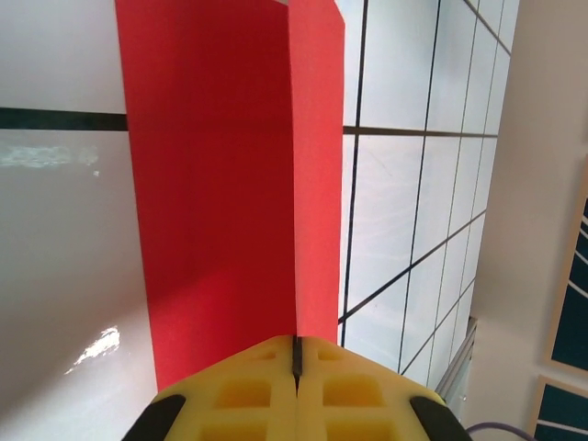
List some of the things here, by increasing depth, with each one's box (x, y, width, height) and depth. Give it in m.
- dark framed picture: [545, 162, 43, 214], 0.541 m
- dark framed picture: [527, 377, 61, 64], 0.566 m

